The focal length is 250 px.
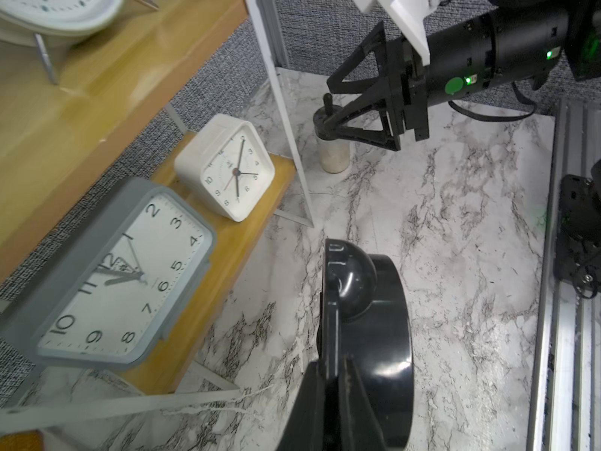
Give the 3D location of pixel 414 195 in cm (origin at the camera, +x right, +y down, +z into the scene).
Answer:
(22.0, -5.2, 46.1)

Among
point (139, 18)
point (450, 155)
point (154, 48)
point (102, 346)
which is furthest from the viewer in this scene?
point (450, 155)

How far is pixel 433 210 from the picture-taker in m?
0.440

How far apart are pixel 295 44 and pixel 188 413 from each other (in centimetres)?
81.0

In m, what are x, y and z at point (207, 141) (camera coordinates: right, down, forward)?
(-0.092, -0.079, 0.267)

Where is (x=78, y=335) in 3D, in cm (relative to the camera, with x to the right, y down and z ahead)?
(-17.5, 8.2, 21.9)

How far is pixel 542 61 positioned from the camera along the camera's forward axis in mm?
187

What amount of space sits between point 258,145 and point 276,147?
0.283 metres

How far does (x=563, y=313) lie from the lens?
329 millimetres

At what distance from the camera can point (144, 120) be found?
15.9cm

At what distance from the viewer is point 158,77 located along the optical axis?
163 mm

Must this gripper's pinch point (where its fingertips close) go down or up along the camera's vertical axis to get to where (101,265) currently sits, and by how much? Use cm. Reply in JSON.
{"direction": "up", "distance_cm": 2.2}

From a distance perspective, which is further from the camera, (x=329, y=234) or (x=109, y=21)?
(x=329, y=234)

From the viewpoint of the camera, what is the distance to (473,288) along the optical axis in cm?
36.8

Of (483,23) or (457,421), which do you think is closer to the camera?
(483,23)

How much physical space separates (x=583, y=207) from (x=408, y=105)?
1.186 ft

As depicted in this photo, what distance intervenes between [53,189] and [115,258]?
0.339ft

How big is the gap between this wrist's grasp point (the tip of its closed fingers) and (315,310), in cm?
31.6

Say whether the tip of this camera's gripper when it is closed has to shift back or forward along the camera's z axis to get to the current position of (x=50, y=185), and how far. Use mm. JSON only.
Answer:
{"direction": "forward", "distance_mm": 41}

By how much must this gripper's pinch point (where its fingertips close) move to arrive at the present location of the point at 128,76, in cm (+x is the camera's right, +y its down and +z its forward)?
(-11.4, -13.7, 7.3)

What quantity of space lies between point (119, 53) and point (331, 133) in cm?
18.0

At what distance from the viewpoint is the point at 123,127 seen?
152 millimetres

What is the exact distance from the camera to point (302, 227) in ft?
1.554

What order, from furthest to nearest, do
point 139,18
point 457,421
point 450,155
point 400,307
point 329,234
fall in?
point 450,155 > point 329,234 > point 457,421 > point 139,18 > point 400,307

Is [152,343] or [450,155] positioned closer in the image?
[152,343]

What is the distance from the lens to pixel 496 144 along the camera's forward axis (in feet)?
1.564
